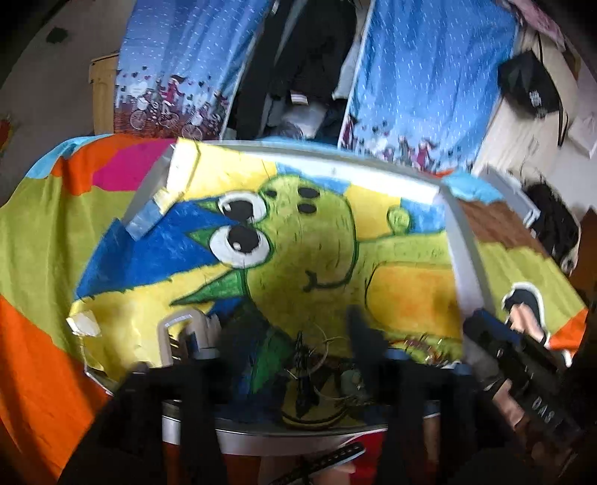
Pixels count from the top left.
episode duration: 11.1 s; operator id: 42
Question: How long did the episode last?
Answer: 11.1 s

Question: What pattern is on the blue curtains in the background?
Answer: They have small light specks on blue, with little figures and bicycles along the bottom.

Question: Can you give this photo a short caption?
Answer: A gripper reaches over a tray decorated with a green cartoon creature with big round eyes.

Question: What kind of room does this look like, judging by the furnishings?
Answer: A bedroom

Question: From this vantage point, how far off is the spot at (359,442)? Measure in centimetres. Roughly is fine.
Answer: The camera's distance to the spot at (359,442) comes out to 15cm.

